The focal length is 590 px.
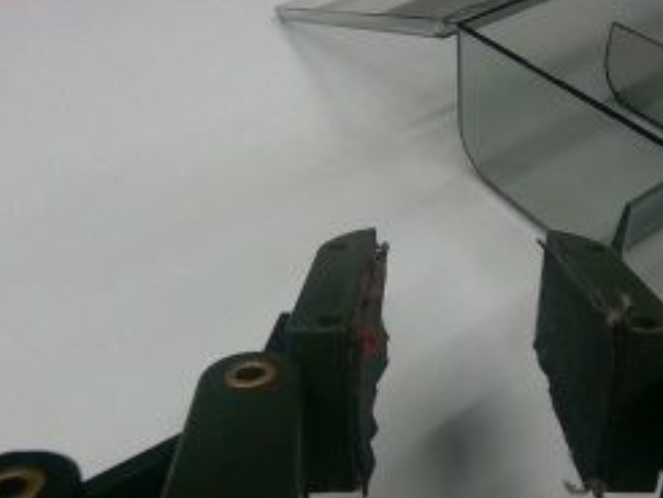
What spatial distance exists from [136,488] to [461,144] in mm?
147

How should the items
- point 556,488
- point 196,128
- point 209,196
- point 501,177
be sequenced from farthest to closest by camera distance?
point 196,128 > point 209,196 > point 501,177 > point 556,488

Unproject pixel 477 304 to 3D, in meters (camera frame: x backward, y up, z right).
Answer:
(-0.144, -0.014, 0.037)

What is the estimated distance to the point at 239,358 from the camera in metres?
0.075

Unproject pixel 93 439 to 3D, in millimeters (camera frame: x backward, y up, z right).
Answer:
(-136, -42, -52)

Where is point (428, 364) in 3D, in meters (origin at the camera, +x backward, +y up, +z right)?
(-0.135, -0.027, 0.023)

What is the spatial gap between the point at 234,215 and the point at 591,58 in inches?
4.87

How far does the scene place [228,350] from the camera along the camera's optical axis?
0.479 feet

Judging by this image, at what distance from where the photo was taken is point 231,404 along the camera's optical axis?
2.61 inches

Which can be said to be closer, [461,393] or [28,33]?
[461,393]

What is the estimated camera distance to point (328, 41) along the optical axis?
242mm

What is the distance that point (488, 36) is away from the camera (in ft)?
0.504

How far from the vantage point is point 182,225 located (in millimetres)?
180

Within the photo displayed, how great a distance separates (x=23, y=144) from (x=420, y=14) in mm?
161

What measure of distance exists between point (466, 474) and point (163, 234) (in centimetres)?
11.0

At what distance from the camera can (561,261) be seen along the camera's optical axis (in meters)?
0.078

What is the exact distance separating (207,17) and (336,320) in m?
0.234

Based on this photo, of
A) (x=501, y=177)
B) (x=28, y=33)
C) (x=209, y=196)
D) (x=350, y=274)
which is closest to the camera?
(x=350, y=274)

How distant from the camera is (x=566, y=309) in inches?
2.97

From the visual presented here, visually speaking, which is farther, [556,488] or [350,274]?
[556,488]

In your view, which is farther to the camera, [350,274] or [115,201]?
[115,201]

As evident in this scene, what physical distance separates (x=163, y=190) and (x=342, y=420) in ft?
0.452

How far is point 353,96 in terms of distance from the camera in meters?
0.214
